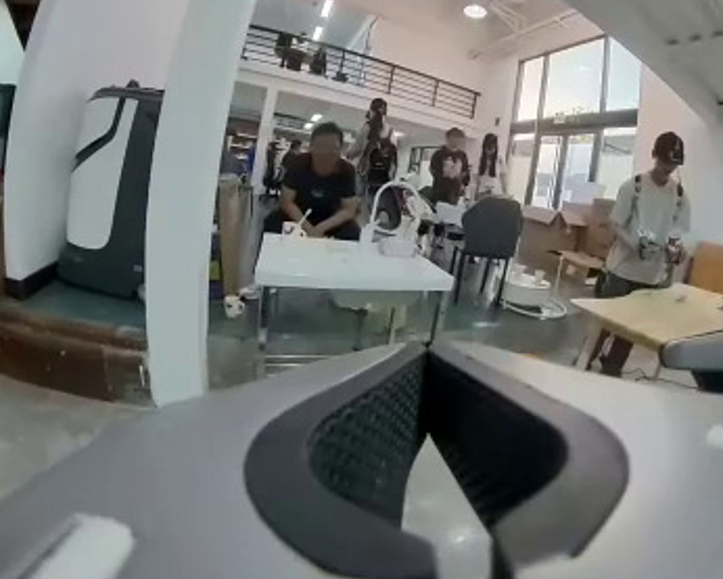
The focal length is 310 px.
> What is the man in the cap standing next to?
He is standing next to a light wooden table.
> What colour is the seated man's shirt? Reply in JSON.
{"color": "black"}
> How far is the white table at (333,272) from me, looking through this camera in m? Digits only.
1.09
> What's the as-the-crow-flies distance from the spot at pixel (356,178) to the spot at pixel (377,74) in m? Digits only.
5.85
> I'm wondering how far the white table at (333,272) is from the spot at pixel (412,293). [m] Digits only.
0.34
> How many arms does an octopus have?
An octopus has eight arms.
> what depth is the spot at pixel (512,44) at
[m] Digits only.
5.34
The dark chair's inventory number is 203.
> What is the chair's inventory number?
It is 203.
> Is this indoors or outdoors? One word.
Indoors
